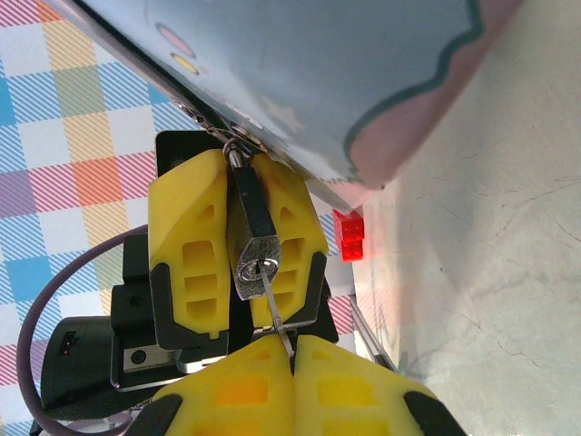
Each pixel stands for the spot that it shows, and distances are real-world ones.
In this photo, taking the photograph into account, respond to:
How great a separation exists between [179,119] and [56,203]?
0.297 m

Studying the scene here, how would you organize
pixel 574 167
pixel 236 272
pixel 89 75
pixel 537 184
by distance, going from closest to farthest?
pixel 236 272, pixel 574 167, pixel 537 184, pixel 89 75

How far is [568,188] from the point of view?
0.469 ft

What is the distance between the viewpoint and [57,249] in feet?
2.345

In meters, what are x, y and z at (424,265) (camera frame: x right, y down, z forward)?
(0.120, 0.040, 0.308)

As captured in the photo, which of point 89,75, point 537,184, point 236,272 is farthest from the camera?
point 89,75

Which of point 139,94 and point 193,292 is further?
point 139,94

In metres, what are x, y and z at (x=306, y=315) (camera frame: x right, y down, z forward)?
(0.008, 0.039, 0.144)

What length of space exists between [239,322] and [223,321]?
1.8 centimetres

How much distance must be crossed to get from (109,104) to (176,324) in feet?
2.243

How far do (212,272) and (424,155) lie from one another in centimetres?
21.4

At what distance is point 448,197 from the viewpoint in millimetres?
246

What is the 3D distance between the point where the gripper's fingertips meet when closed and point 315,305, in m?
0.051

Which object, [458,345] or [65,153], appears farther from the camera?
[65,153]

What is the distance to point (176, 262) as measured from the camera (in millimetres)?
115

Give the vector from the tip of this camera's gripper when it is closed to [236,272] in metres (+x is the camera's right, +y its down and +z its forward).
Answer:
(-0.017, -0.018, 0.018)

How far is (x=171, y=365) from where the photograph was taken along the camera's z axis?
0.152 metres

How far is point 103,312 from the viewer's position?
2.406 ft

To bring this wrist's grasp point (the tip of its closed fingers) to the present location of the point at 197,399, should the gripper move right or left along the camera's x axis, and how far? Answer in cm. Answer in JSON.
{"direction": "left", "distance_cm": 1.7}

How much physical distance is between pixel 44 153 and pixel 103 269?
9.98 inches

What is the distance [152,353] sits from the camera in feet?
0.496

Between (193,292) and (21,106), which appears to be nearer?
(193,292)

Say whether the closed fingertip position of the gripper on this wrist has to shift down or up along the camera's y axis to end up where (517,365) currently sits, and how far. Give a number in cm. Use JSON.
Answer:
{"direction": "down", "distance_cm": 4.5}

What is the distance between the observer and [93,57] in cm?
67.2

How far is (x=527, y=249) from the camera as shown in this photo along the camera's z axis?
0.566 ft

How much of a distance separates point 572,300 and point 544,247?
0.081 feet

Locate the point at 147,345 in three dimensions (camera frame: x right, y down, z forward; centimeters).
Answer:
(-6.0, 5.4, 15.3)
